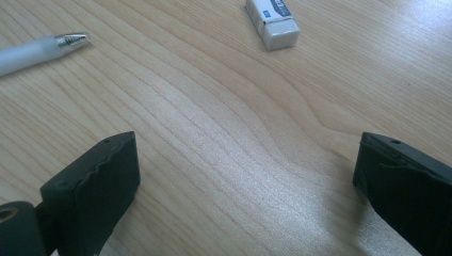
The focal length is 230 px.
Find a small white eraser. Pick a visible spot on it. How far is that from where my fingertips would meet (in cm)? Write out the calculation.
Where the fingertips would meet: at (243, 141), depth ~ 11.2 cm
Small white eraser: at (276, 28), depth ~ 12.5 cm
Forward = object depth - fingertip depth = 12.5 - 11.2 = 1.3 cm
Right of the fingertips ~ 1.9 cm
Down from the fingertips ~ -6.0 cm
Total distance = sqrt(forward**2 + right**2 + down**2) = sqrt(1.3**2 + 1.9**2 + (-6.0)**2) = 6.4 cm
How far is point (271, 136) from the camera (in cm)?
10.8
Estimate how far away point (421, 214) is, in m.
0.062
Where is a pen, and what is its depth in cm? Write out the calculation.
Pixel: (50, 47)
Edge pixels: (39, 40), (46, 61)
Size in the image = sqrt((46 - 39)**2 + (61 - 40)**2) = 22 px
Real size ~ 1.1 cm
Distance = focal length * real size / size in the image = 230 * 1.1 / 22 = 11.5 cm
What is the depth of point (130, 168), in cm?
7.9
